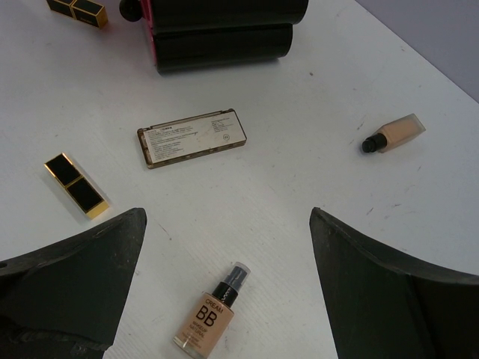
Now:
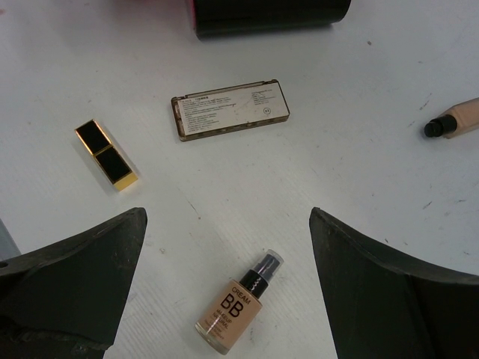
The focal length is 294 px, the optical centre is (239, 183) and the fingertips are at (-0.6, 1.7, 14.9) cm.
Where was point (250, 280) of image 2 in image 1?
[221, 291]
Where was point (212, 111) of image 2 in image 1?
[177, 139]
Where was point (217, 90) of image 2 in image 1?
[179, 120]
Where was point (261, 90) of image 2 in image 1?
[220, 118]
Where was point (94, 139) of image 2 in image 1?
[64, 171]
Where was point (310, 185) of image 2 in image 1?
[270, 201]
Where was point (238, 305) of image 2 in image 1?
[212, 315]
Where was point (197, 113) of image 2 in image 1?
[162, 142]
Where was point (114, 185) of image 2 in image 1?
[86, 214]
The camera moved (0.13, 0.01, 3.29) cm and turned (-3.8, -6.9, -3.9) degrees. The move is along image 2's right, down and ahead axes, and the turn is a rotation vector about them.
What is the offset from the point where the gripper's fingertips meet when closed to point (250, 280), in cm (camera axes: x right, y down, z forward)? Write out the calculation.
In image 1: (221, 291)
Lens distortion: small
Without the rotation = (221, 291) rotated by (3.8, 6.9, 3.9) degrees = (250, 269)
Shift in y = 269 − 280 = -11 px
Pixels from centre = 269 − 183 = 86 px
Depth = (focal length × move down − pixels from centre × move ahead) / shift = (294 × 0.01 − 86 × 3.29) / (-11) = (2.94 − 282.94) / (-11) = -280 / (-11) = 25.5 cm
Right of the camera = (x − centre x) × depth / focal length = (250 − 239) × 25.5 / 294 = 1.0 cm
Down from the camera = (y − centre y) × depth / focal length = (280 − 183) × 25.5 / 294 = 8.4 cm
From the fingertips = (right, down, depth) − fingertips = (1.0, 8.4, 25.5) − (-0.6, 1.7, 14.9) = (1.6, 6.7, 10.6) cm
Between the fingers? no
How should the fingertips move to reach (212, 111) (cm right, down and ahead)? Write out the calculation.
In image 1: (177, 139)
Lens distortion: small
Without the rotation = (177, 139) rotated by (3.8, 6.9, 3.9) degrees = (216, 117)
Shift in y = 117 − 111 = 6 px, too small to triangulate
Depth ≈ 32.8 cm
Right of the camera ≈ -3.0 cm
Down from the camera ≈ -8.2 cm
From the fingertips = (right, down, depth) − fingertips = (-3.0, -8.2, 32.8) − (-0.6, 1.7, 14.9) = (-2.4, -9.9, 17.9) cm
Between the fingers? no
